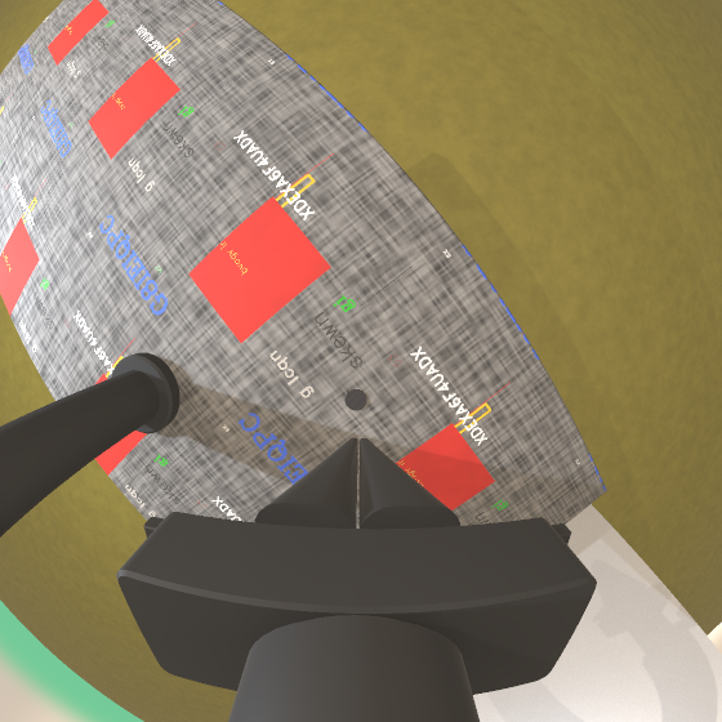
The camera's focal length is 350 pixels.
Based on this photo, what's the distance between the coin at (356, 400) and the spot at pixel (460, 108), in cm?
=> 103.0
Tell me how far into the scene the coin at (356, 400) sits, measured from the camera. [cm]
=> 34.5
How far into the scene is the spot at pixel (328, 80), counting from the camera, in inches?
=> 34.1
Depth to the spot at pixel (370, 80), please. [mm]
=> 865
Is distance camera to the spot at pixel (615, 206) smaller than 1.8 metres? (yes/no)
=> yes
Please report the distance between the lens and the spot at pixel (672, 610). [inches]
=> 10.6
